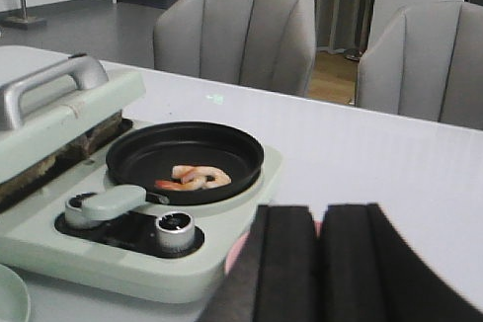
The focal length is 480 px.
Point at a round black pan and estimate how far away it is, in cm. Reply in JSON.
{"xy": [141, 159], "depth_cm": 55.1}
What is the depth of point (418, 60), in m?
1.306
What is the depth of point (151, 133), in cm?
57.2
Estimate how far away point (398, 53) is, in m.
1.292
